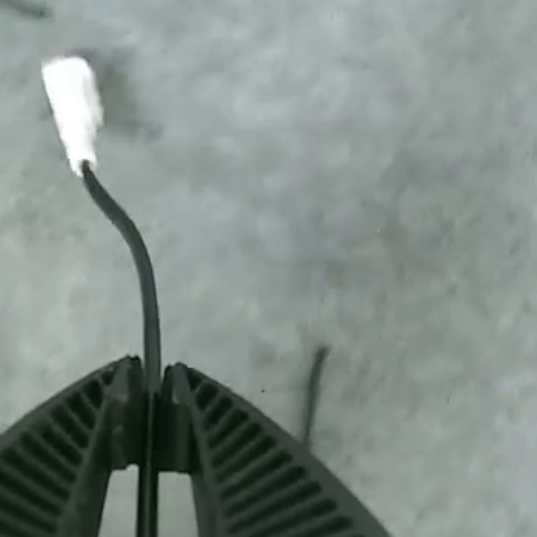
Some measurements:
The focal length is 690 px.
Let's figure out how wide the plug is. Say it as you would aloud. two centimetres
